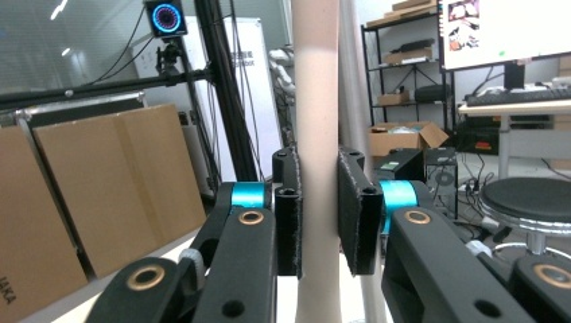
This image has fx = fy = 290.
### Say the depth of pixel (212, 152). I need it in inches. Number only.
54.0

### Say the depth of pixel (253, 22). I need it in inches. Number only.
88.8

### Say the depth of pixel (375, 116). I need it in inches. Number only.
122.2

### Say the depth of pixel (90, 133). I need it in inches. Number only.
62.5

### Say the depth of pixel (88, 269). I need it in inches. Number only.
64.5

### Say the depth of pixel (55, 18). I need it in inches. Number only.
83.0

